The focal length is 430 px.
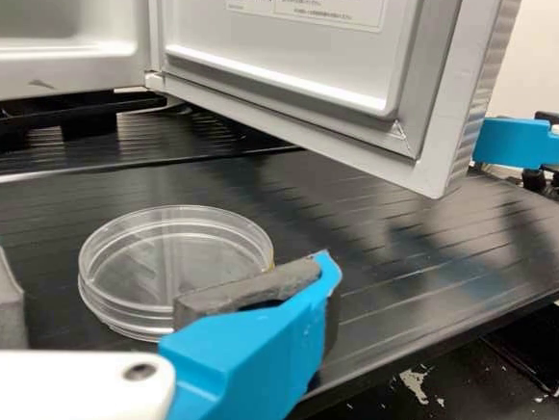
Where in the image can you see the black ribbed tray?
(439, 238)

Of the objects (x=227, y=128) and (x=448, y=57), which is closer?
(x=448, y=57)

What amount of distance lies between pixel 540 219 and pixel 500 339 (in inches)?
4.47

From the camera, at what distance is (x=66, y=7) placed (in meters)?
0.481

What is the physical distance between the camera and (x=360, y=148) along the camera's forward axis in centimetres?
27.3

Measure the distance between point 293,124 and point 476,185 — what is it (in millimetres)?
177

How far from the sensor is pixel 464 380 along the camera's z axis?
335 mm

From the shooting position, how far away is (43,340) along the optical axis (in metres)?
0.182

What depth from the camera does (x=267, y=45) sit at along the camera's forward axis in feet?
1.036

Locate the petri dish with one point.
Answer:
(169,251)

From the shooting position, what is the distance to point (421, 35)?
22.7 cm

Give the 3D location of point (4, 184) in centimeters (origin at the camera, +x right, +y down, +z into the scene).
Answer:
(-19.1, -1.8, 30.4)

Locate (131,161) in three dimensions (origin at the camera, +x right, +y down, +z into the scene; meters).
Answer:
(-0.124, -0.041, 0.364)

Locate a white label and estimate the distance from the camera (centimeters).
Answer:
[304, 1], 28.1 centimeters

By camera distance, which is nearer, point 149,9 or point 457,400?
point 457,400

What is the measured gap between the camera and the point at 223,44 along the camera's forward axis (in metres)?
0.354

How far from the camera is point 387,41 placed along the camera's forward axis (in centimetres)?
24.5

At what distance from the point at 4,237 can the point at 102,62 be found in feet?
0.758

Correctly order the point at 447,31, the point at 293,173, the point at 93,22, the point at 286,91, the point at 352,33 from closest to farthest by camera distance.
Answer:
the point at 447,31, the point at 352,33, the point at 286,91, the point at 293,173, the point at 93,22

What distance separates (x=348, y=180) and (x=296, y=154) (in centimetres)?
7.1
